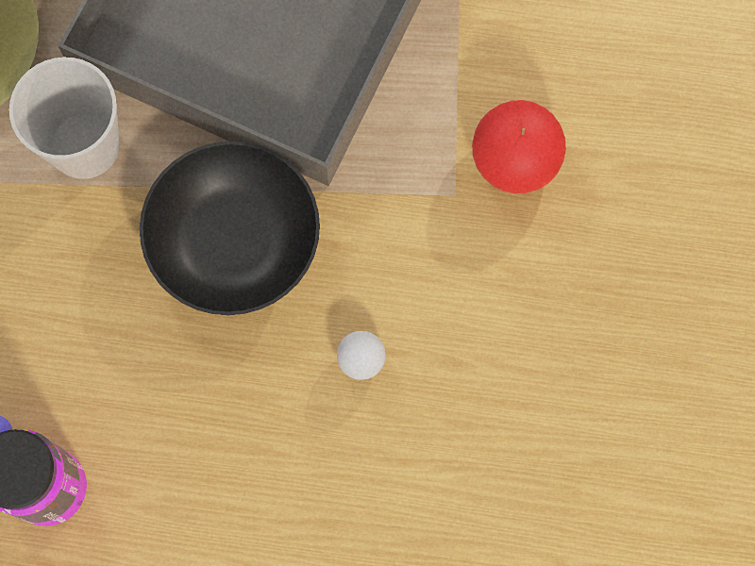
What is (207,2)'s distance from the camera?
1407 millimetres

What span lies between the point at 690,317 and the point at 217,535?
0.428 m

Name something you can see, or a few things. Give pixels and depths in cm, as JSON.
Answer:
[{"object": "jar", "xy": [39, 478], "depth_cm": 118.7}, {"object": "cup", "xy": [67, 116], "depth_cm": 137.9}]

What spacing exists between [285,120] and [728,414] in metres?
0.444

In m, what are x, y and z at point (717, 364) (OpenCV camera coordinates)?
(0.281, 0.067, 1.339)

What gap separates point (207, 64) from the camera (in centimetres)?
139.5

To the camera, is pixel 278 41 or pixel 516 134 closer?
pixel 516 134

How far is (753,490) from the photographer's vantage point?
51.80 inches

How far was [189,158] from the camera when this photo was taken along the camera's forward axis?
1339mm

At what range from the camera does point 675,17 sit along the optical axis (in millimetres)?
1408

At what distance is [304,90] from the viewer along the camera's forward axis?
1389 millimetres

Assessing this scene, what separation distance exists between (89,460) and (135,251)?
0.179 metres

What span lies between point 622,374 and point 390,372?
0.191 meters

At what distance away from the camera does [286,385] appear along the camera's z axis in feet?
4.381

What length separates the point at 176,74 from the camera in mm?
1393

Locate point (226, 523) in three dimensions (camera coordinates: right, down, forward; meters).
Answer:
(-0.122, 0.194, 1.310)
